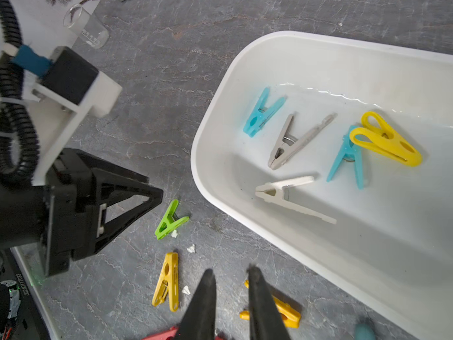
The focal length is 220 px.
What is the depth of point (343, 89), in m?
0.222
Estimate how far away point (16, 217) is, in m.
0.150
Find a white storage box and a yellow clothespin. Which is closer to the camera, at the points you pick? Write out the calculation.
White storage box: at (316, 68), depth ≈ 21.8 cm
Yellow clothespin: at (384, 140), depth ≈ 18.6 cm
Compare the depths: 18.6 < 21.8
Answer: yellow clothespin
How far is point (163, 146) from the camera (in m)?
0.314
